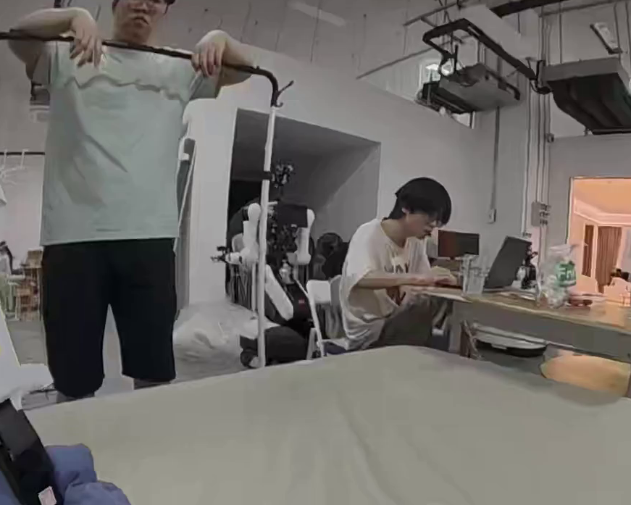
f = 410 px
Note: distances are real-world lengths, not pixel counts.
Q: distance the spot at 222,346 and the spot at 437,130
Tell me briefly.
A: It comes to 4.23 m.
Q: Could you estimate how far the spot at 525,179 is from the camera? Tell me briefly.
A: Estimated at 5.50 m.
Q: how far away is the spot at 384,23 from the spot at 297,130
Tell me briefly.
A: It's about 2.94 m.
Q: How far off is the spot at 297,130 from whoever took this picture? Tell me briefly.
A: Somewhere near 4.84 m.
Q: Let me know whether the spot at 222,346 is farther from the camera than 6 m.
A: nope
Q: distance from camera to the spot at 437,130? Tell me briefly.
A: I'd estimate 5.63 m.
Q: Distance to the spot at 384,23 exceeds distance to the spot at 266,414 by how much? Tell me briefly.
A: Around 5.53 m, I think.
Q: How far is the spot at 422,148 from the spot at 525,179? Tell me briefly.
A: Estimated: 1.63 m.
